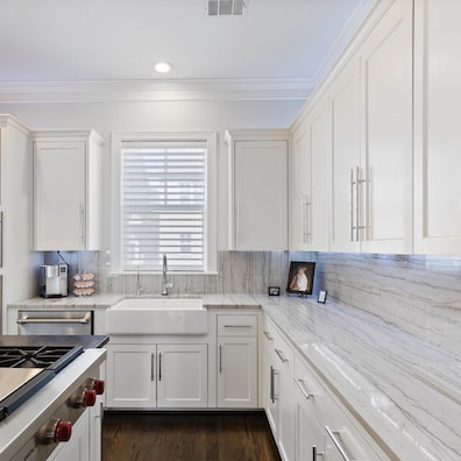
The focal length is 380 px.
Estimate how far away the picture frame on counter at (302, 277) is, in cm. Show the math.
Edges: (301, 261), (301, 295)
Physical size ≈ 29.0 cm
Apparent size = 295 − 261 = 34 px
Depth = focal length × physical size ÷ apparent size = 380 × 29.0 ÷ 34 = 324.1 cm
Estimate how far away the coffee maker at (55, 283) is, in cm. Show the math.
Edges: (54, 264), (54, 297)
Physical size ≈ 27.8 cm
Apparent size = 297 − 264 = 33 px
Depth = focal length × physical size ÷ apparent size = 380 × 27.8 ÷ 33 = 320.1 cm
